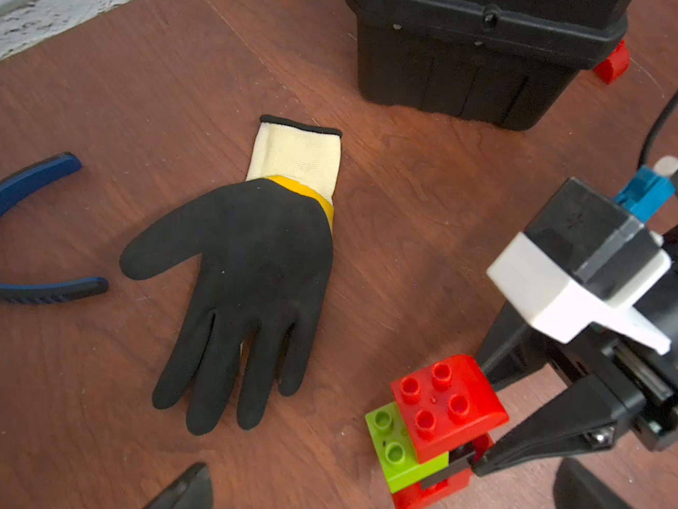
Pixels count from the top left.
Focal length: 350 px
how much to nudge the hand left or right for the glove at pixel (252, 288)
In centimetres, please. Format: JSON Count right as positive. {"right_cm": -10.3}
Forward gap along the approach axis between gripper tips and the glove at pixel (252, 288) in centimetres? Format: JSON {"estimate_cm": 17.3}
